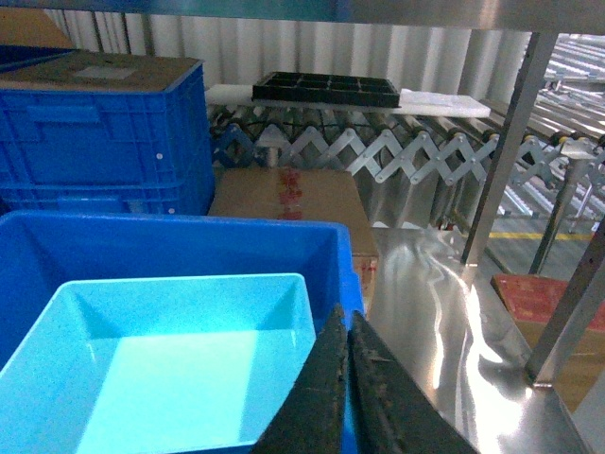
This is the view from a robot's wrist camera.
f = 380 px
the point at (x=372, y=365) camera distance ... 3 inches
the point at (x=164, y=187) camera distance ... 27 inches
the point at (x=95, y=158) camera distance ... 25 inches
the point at (x=29, y=418) camera distance ... 16 inches
the point at (x=292, y=79) camera distance ... 54 inches
the point at (x=591, y=163) camera distance ... 45 inches
the point at (x=85, y=130) distance to camera ... 24 inches
distance between the point at (x=95, y=158) and the point at (x=85, y=130) ... 2 inches
